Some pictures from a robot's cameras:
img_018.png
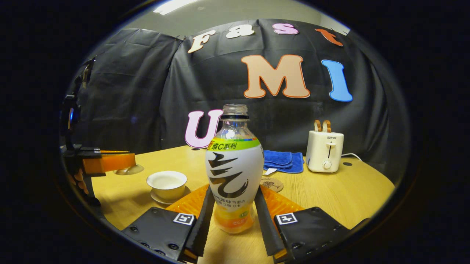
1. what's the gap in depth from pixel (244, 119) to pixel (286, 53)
Estimated 33.4 cm.
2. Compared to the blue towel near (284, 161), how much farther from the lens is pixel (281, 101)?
Close to 8.5 cm.
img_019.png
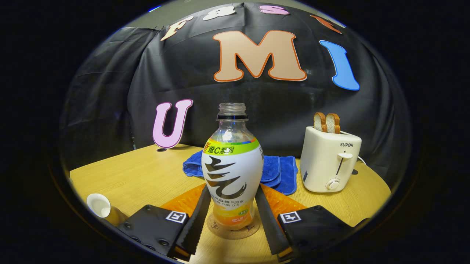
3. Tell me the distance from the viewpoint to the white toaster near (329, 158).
Looks like 16.2 cm.
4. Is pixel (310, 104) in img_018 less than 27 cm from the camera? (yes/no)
no
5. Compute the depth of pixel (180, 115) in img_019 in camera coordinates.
Around 51.9 cm.
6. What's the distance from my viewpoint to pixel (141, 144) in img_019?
I'd estimate 64.7 cm.
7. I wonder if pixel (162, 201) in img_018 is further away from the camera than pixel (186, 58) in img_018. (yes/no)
no
